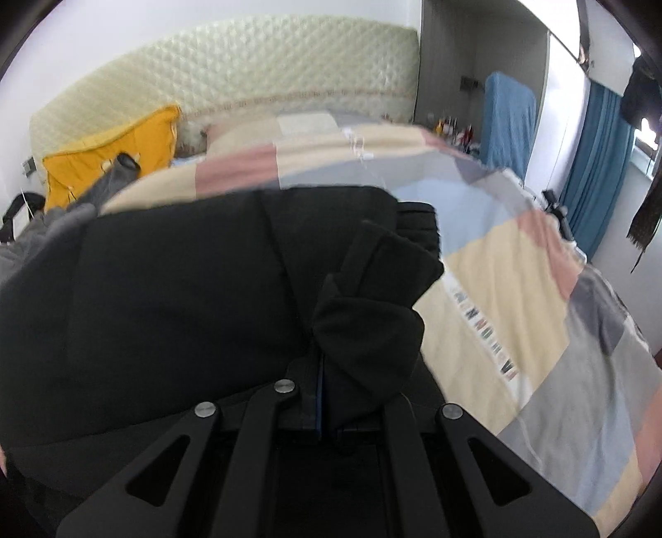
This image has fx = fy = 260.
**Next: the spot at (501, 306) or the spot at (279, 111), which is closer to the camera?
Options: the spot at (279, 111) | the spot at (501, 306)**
the spot at (501, 306)

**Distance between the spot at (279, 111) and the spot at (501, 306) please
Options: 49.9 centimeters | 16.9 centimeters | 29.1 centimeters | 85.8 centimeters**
85.8 centimeters

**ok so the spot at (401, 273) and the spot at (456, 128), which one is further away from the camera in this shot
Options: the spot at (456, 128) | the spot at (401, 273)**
the spot at (456, 128)

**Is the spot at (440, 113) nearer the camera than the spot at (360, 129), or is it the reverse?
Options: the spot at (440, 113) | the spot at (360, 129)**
the spot at (360, 129)

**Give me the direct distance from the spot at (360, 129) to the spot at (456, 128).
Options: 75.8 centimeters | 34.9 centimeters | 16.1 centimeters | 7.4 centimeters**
75.8 centimeters

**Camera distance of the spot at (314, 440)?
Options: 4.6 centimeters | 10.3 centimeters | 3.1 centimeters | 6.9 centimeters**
6.9 centimeters

